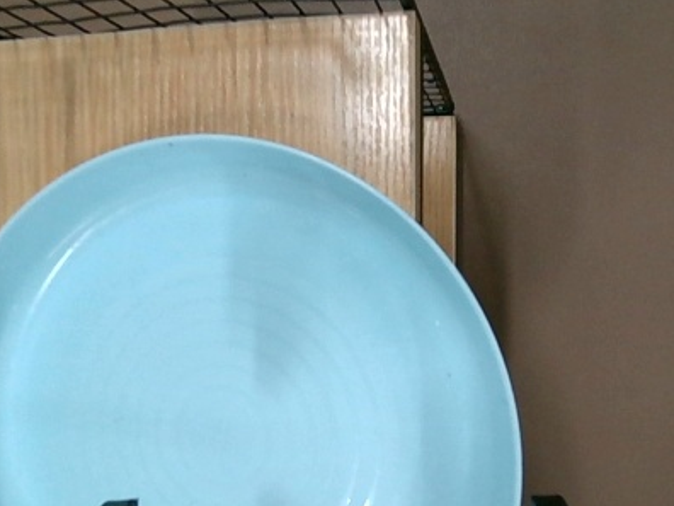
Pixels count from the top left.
- the surface at (279, 356) depth: 185 mm
- the surface at (668, 111) z distance from camera: 324 mm
- the surface at (305, 385) depth: 184 mm
